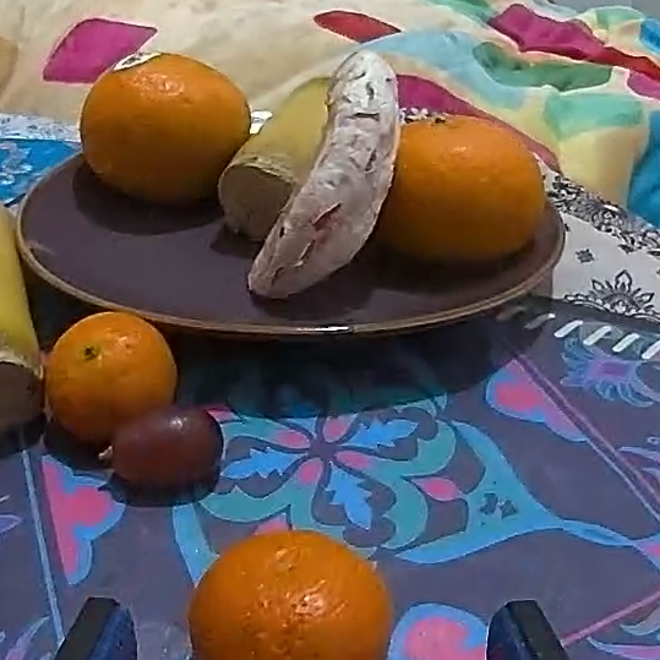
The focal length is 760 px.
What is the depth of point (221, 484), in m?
0.182
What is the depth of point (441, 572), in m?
0.165
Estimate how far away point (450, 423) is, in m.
0.202
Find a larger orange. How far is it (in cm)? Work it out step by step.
Position in the image: (290, 615)
Opposite edges: (189, 627), (391, 627)
Size in pixels = 391 - 189 = 202 px
Actual size ~ 3.5 cm
Distance from the camera = focal length * actual size / size in pixels = 760 * 3.5 / 202 = 13.2 cm
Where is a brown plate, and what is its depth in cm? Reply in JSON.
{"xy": [175, 266], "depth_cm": 25.0}
